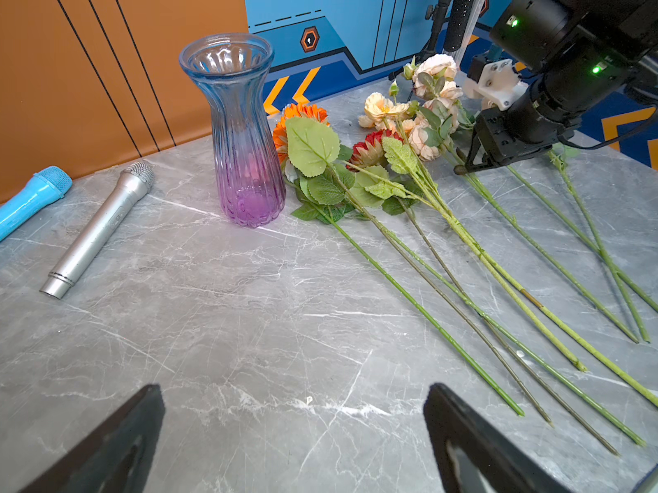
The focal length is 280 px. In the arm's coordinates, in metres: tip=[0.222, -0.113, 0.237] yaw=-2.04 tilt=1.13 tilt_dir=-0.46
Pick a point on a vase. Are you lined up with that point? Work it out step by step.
Vase: at (226, 62)
Going straight down, the gripper lands at: (301, 446)
Error right in the image ≈ -0.082 m
Error up in the image ≈ 0.333 m
Image right, in the arm's axes = (cos(yaw), sin(yaw)) = (cos(-2.04), sin(-2.04)) = (-0.452, -0.892)
Image up, in the arm's axes = (-sin(yaw), cos(yaw)) = (0.892, -0.452)
Move = error right · image right + error up · image up = -0.082 · (-0.452, -0.892) + 0.333 · (0.892, -0.452) = (0.334, -0.077) m
New position = tip + move = (0.222, -0.113) + (0.334, -0.077) = (0.556, -0.190) m
Length of the move = √(0.334² + (-0.077)²) = 0.343 m
Lined up (within 0.02 m)? 0.343 ≥ 0.02, so no
